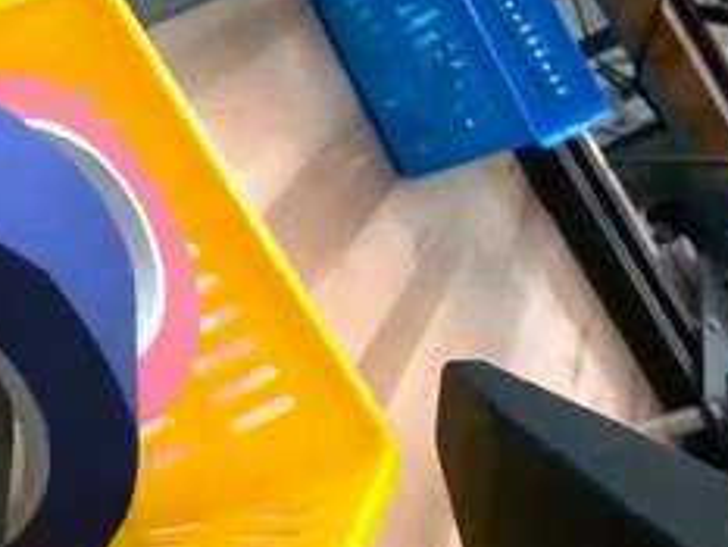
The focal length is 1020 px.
Give me the range from the camera to the point at (x=254, y=126). Answer: 33.2 centimetres
How far into the scene is the point at (x=429, y=332), counting from the camera? Answer: 38.5 centimetres
Check whether the distance from the camera to the point at (x=364, y=104) is below 52 centimetres. Yes or no? Answer: Yes
From where this photo was taken, how far away is the point at (x=657, y=73)? Answer: 148.2 centimetres
From where the camera sits, does the point at (x=423, y=386) lie nearer than the point at (x=607, y=376)? Yes or no? Answer: Yes
Can you tell how far the point at (x=329, y=157) is from the camera? Answer: 37.2 centimetres
How far off is the point at (x=657, y=73) from the point at (x=607, y=376)? Answer: 102.1 centimetres
